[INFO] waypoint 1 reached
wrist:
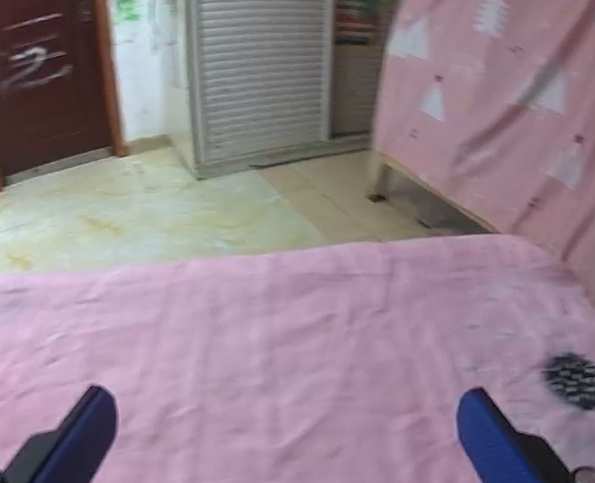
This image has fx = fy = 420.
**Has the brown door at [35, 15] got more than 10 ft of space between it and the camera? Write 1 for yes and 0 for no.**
0

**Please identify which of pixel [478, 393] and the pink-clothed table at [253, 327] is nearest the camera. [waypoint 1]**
pixel [478, 393]

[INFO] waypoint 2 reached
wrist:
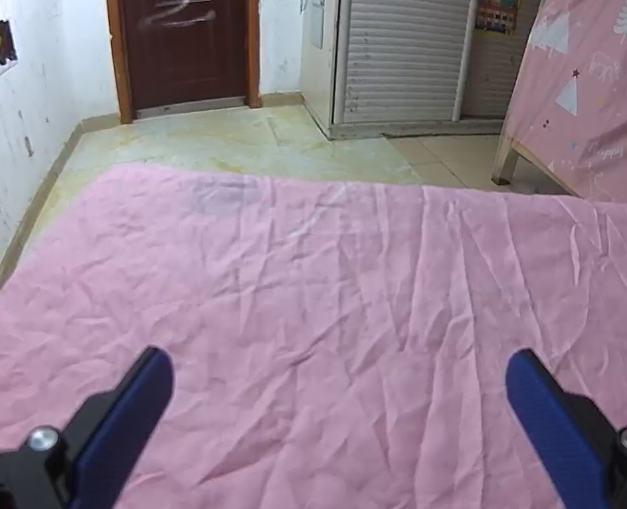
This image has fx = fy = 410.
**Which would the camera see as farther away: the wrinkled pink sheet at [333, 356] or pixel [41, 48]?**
pixel [41, 48]

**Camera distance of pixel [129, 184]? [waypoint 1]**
6.8 ft

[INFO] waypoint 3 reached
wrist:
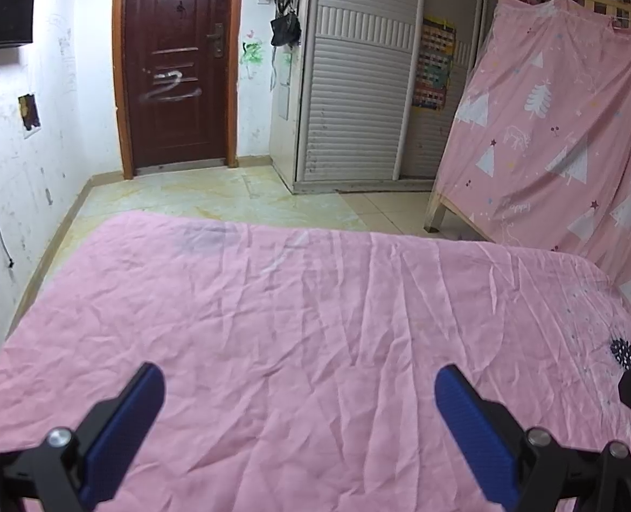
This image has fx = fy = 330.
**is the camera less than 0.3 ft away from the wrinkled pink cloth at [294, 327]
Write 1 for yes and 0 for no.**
0

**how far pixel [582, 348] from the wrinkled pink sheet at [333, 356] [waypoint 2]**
0.4 ft

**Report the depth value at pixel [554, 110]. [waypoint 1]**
3.7 ft

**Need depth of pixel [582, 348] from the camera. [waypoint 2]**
0.6 ft

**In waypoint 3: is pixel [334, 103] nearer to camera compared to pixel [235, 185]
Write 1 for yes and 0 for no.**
1

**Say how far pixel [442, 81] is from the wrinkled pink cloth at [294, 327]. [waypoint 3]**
8.0 ft

